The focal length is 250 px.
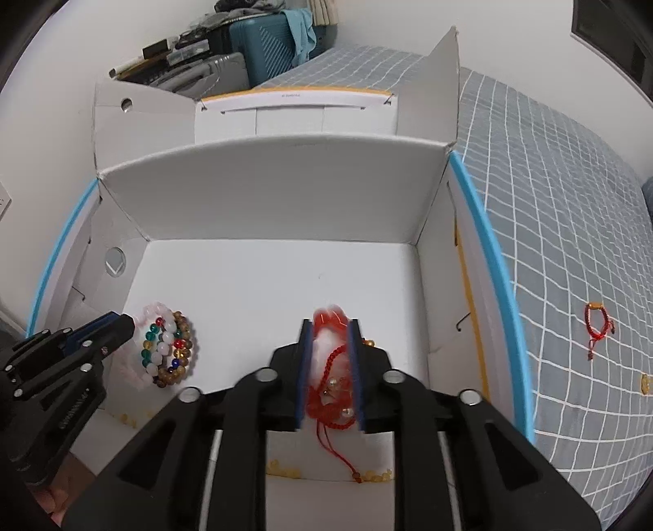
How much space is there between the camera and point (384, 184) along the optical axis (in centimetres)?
18.8

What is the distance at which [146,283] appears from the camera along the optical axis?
0.228 meters

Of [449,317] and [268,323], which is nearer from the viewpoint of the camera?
[449,317]

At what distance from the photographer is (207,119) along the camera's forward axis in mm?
335

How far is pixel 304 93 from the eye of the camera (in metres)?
0.325

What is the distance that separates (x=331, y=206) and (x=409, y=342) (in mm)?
133

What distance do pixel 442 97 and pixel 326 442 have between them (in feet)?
0.958

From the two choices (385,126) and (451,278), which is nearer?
(451,278)

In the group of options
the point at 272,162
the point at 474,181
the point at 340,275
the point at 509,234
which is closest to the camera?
the point at 272,162

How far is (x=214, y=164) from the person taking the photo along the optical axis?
6.75 inches

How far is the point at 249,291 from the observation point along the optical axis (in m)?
0.225

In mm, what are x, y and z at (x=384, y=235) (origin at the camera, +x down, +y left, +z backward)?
(-30, -50, -241)

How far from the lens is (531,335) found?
190 mm

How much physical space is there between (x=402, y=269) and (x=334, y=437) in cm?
16.1

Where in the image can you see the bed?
(551, 204)

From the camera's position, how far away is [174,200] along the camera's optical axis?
0.202 meters

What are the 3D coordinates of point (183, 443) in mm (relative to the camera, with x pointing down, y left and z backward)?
(44, 37, -43)

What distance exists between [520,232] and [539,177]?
232mm
